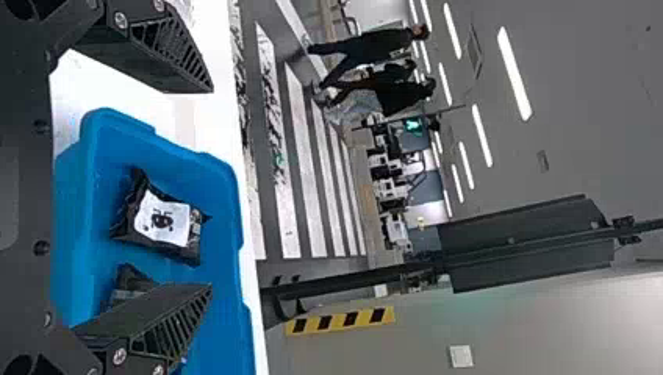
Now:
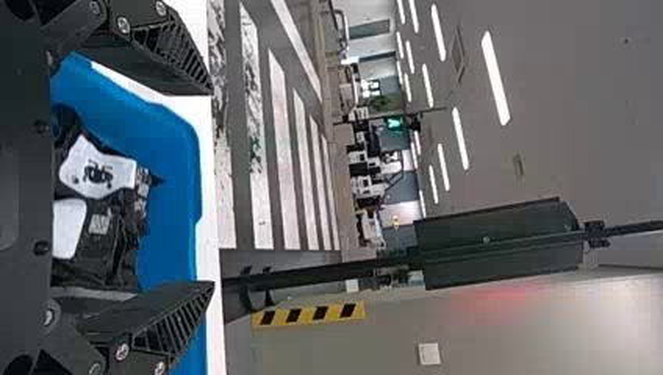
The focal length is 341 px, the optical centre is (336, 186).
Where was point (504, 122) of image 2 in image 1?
[526, 117]
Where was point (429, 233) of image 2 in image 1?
[452, 237]
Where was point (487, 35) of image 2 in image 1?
[502, 30]
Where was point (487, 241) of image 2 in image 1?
[512, 242]
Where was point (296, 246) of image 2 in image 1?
[323, 253]
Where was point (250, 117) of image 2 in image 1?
[272, 131]
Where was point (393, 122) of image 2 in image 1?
[412, 124]
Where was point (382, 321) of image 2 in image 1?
[412, 325]
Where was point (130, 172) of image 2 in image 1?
[185, 215]
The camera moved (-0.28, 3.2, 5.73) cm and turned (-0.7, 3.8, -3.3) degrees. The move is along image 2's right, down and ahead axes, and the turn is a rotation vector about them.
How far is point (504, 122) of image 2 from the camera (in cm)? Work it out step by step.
In image 1: (526, 117)
Lens distortion: small
Without the rotation = (526, 117) rotated by (0.7, -3.8, 3.3) degrees = (501, 125)
Shift in x = 501 − 504 = -3 px, too small to triangulate
Depth ≈ 434.3 cm
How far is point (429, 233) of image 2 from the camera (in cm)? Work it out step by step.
In image 1: (452, 237)
Lens distortion: small
Without the rotation = (452, 237) rotated by (0.7, -3.8, 3.3) degrees = (424, 238)
Shift in x = 424 − 429 = -5 px, too small to triangulate
Depth ≈ 163.8 cm
